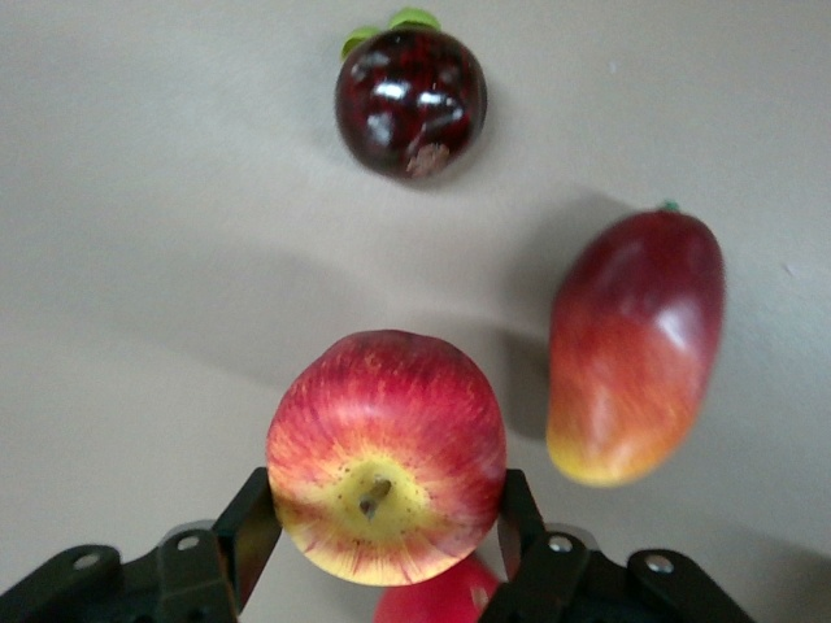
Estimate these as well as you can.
Reading the picture upward from its lower edge, which comes last, the apple or the mango?
1) the apple
2) the mango
-> 2
Would the left-right distance between the apple and the mango start shrinking if the apple rolled toward the left of the picture?
1) no
2) yes
-> 1
With focus locked on the apple, does the mango sit behind the focus or in front of the focus?
1) behind the focus
2) in front of the focus
-> 1
To crop this photo so the apple is cut out but the mango stays in, which side should be trimmed: right or left?
1) left
2) right
-> 1
